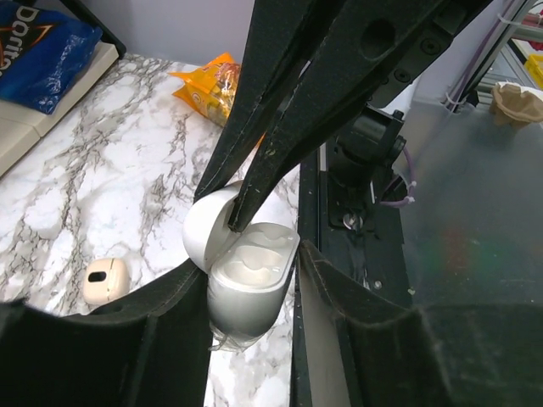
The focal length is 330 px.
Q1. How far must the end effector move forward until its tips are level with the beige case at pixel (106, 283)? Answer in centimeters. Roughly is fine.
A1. 9 centimeters

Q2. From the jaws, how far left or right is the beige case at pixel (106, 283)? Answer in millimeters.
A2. 178 millimeters left

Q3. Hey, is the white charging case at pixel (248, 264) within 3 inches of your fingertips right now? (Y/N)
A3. Y

